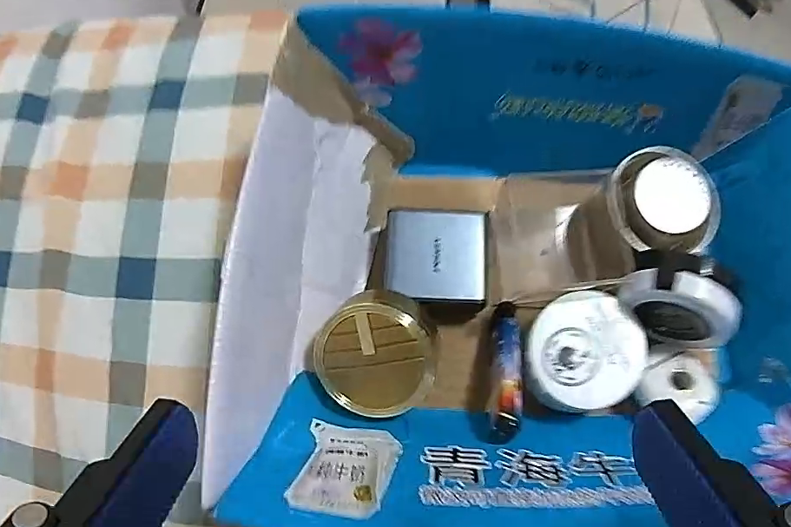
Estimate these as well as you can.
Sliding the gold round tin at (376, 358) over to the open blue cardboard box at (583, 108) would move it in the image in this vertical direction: up.
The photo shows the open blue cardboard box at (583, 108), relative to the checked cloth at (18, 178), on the right.
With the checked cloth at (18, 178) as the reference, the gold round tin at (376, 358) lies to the right in the picture.
